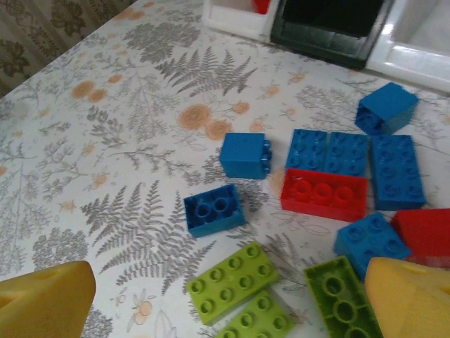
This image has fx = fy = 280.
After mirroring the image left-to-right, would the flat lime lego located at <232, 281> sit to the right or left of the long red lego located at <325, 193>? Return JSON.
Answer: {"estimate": "right"}
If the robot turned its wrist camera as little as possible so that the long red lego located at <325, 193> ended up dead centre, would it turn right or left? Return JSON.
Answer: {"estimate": "right"}
